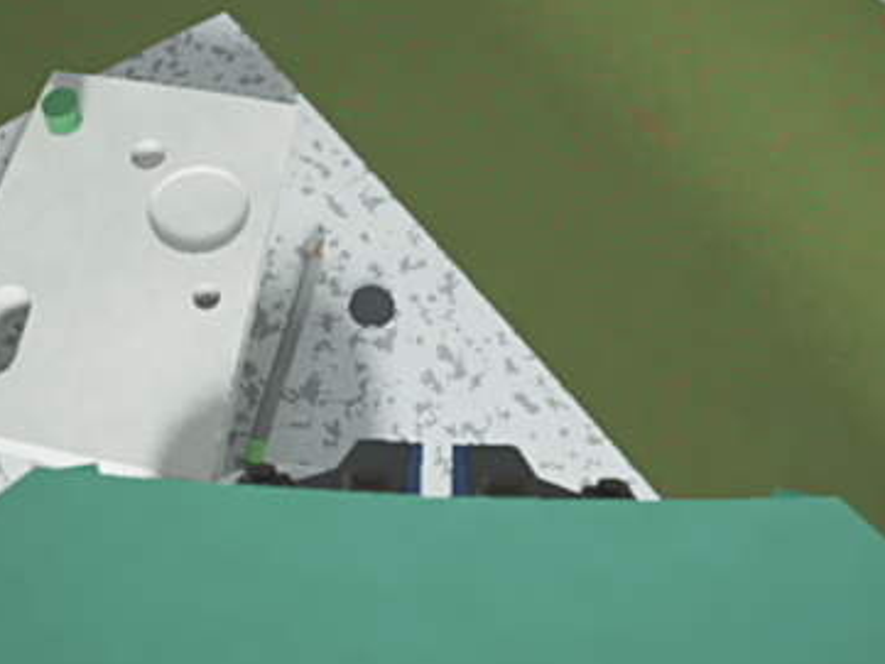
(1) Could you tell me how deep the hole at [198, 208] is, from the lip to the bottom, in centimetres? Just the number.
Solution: 0.5
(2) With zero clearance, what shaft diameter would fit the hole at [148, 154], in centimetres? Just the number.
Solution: 2.0
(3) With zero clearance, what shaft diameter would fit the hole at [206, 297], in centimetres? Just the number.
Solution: 1.4
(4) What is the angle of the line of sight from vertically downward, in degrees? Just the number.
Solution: 26
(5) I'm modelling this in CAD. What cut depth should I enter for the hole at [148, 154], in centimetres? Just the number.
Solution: 1.1
